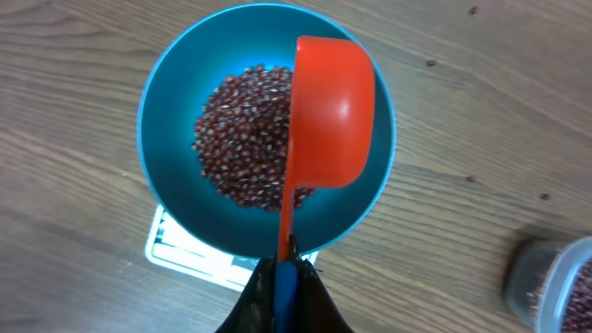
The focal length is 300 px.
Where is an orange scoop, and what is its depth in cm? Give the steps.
Pixel: (331, 107)
Edge pixels: (287, 148), (367, 155)
Span in the image = √((367 − 287)² + (155 − 148)²) = 80 px
Actual span ≈ 2.9 cm
Distance from the camera = focal length × actual span ÷ span in the image = 300 × 2.9 ÷ 80 = 10.9 cm
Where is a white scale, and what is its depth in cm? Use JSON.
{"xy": [178, 252], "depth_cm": 27.7}
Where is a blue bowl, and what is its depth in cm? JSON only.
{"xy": [245, 36], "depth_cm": 21.8}
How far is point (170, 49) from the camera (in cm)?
18.8
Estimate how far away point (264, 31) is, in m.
0.217
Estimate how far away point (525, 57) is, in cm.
31.1
